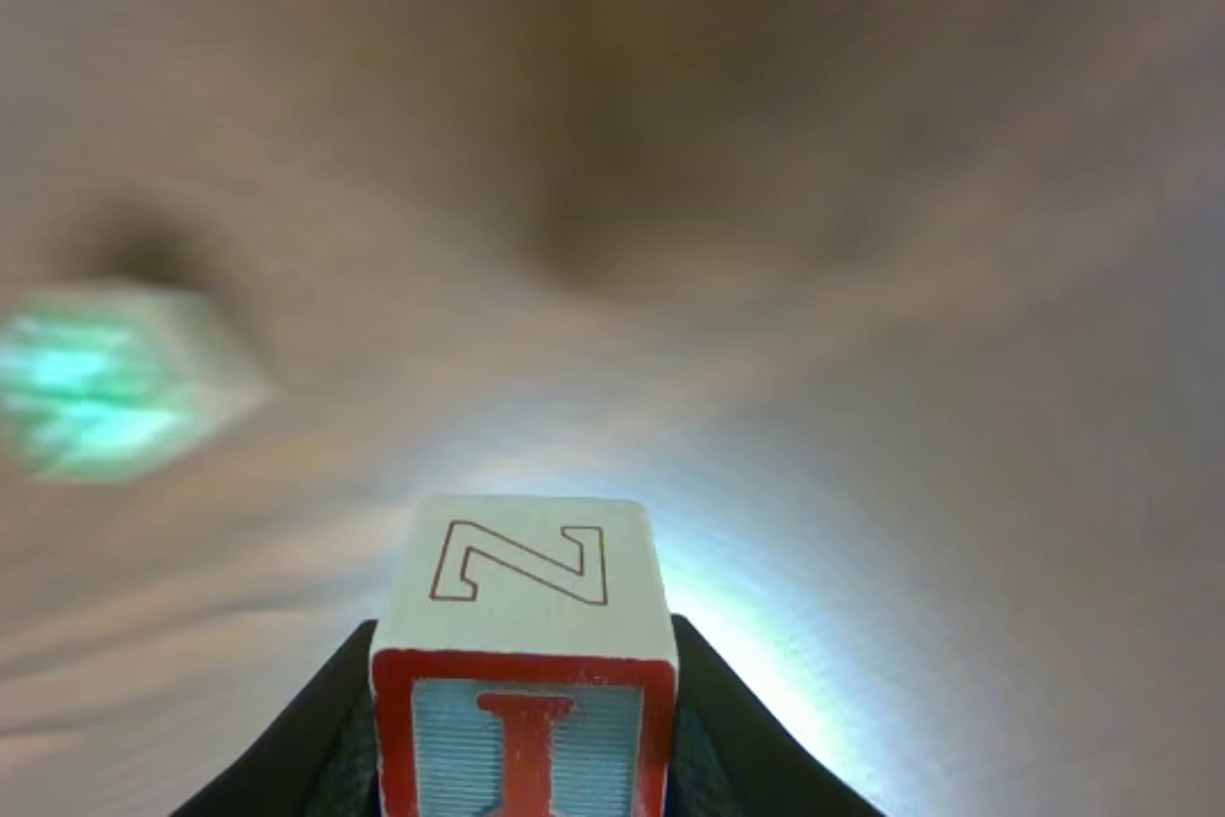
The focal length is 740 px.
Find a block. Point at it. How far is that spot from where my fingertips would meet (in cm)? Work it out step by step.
Where the fingertips would meet: pixel (508, 676), depth ≈ 9.5 cm
Block: pixel (525, 654), depth ≈ 7.4 cm
Forward = object depth - fingertip depth = 7.4 - 9.5 = -2.1 cm
Right of the fingertips ≈ 0.2 cm
Down from the fingertips ≈ -1.0 cm
Straight-line distance = √(forward² + right² + down²) = √((-2.1)² + 0.2² + (-1.0)²) = 2.3 cm
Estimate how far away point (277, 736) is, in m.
0.064
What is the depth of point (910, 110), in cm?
13.9
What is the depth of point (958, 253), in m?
0.143
